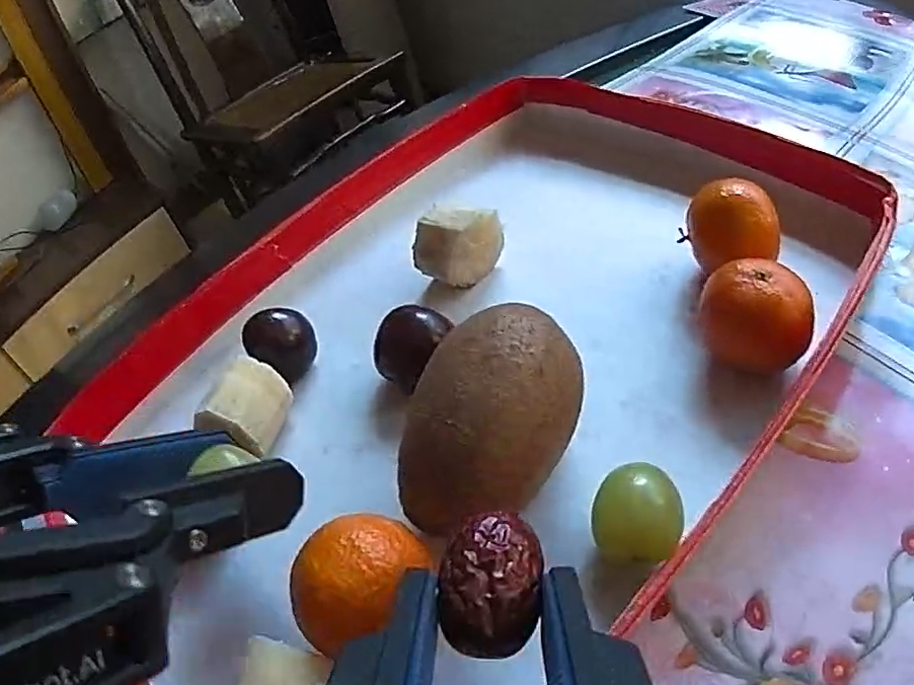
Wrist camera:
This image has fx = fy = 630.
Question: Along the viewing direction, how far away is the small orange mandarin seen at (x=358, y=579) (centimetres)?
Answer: Depth: 12.8 cm.

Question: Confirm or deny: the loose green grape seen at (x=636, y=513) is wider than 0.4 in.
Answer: Yes.

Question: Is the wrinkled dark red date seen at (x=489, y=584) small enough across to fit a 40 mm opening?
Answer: Yes.

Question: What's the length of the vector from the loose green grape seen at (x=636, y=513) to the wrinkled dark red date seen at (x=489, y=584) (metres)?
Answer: It comes to 0.043 m.

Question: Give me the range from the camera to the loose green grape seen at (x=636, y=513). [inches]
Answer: I'd estimate 5.5 in.

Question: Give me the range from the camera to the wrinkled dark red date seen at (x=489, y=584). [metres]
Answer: It's about 0.115 m away.

